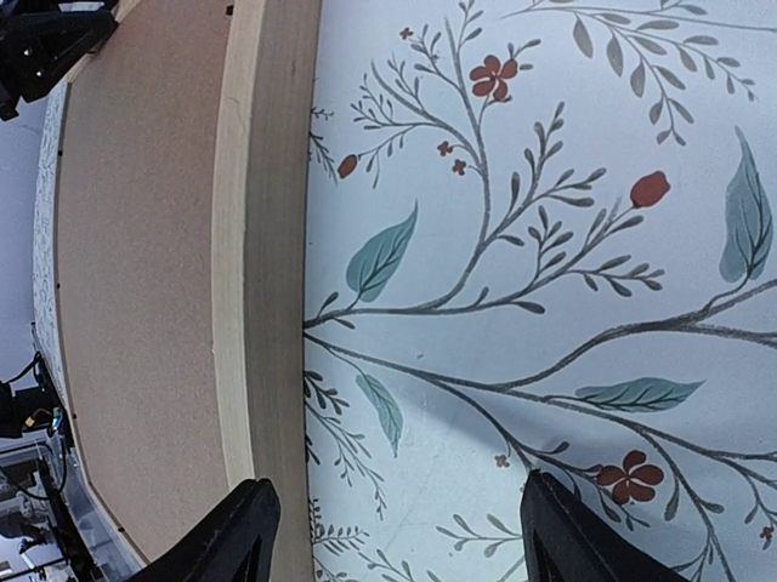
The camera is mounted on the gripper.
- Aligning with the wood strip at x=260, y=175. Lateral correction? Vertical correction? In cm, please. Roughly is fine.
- left: 4 centimetres, then up: 7 centimetres
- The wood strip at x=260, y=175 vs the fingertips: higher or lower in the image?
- higher
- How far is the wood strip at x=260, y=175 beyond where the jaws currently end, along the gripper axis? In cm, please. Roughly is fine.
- about 6 centimetres
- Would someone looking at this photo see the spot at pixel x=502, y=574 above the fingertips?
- no
